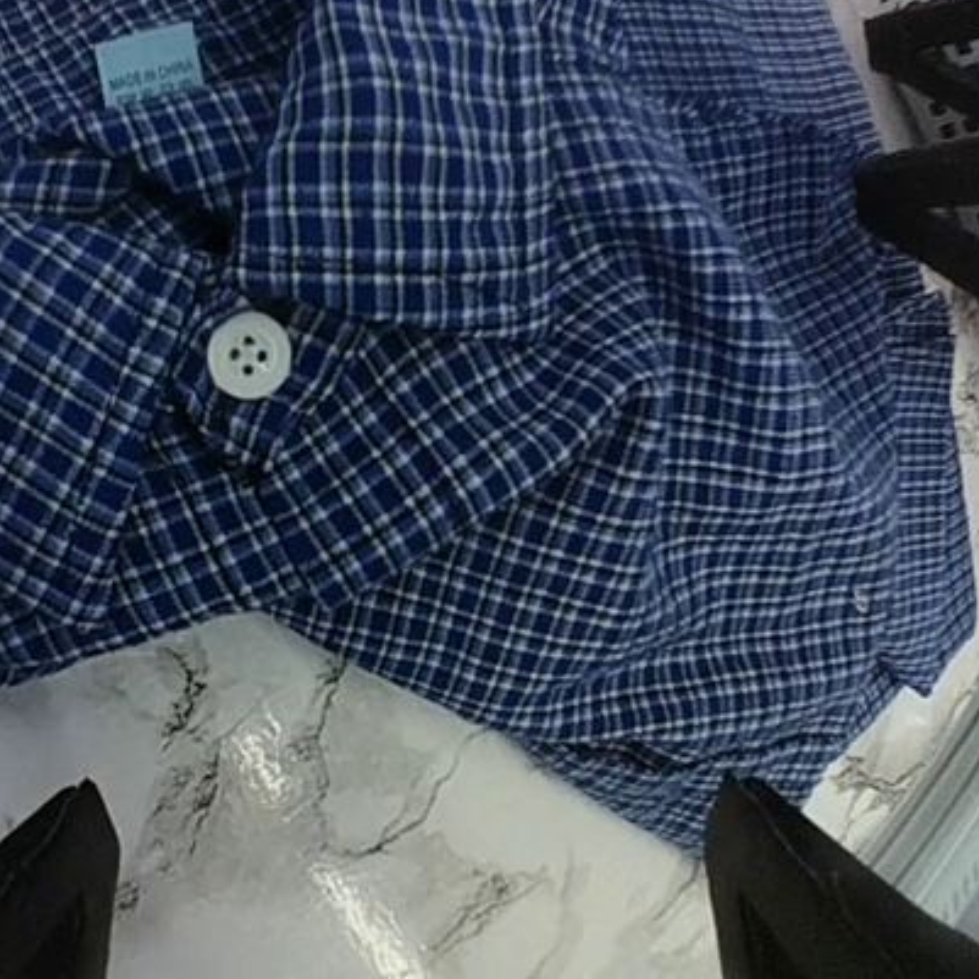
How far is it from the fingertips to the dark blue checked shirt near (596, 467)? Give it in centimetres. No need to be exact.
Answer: The gap is 7 centimeters.
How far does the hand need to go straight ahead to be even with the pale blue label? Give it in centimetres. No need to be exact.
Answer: It's 9 centimeters.
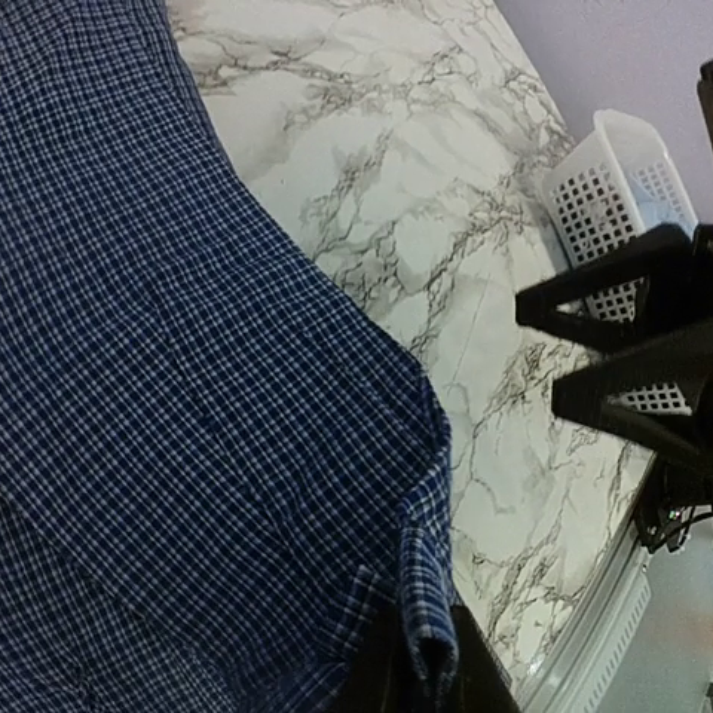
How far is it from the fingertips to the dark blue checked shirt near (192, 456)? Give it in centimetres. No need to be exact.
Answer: The gap is 14 centimeters.
